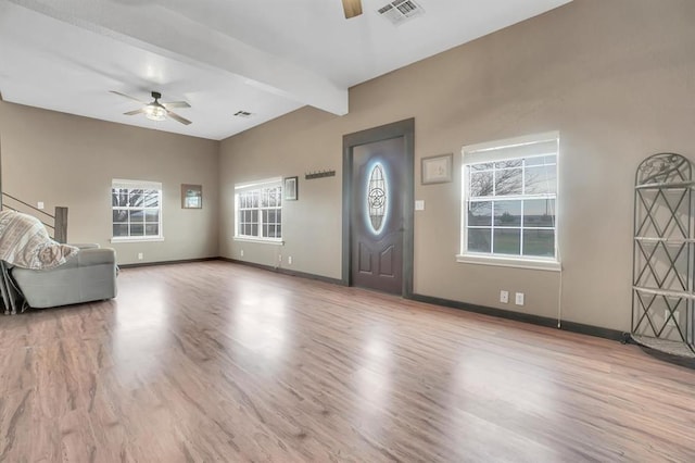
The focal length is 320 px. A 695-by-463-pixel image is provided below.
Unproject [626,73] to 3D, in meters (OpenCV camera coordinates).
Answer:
(2.44, -1.38, 2.82)

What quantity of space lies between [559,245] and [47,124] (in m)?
8.56

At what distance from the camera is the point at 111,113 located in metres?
6.22

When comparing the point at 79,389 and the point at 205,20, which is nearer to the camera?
the point at 79,389

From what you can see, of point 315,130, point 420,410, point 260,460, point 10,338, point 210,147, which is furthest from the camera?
point 210,147

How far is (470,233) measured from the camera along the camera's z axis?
12.8 feet

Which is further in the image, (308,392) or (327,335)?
(327,335)

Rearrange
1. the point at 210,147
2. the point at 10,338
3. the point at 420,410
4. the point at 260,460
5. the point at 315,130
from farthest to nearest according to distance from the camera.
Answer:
the point at 210,147 → the point at 315,130 → the point at 10,338 → the point at 420,410 → the point at 260,460

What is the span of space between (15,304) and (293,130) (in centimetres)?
469

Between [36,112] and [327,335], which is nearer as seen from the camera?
[327,335]

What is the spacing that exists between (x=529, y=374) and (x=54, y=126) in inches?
333

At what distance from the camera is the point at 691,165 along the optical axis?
2557mm

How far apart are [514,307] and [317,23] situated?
3.69 metres

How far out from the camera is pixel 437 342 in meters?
2.82

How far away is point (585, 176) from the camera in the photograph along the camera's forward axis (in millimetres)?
3027

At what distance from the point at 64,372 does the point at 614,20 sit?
5.24 m

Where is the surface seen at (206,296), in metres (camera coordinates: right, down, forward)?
(-1.96, 0.90, 4.47)

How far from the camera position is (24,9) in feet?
10.0

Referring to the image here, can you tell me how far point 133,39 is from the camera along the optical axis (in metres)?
3.03

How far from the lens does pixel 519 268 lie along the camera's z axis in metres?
3.44

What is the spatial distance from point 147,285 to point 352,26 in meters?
4.86

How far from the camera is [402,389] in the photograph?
2.04 meters

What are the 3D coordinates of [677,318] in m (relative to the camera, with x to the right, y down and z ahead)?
(2.70, 0.72, 2.64)
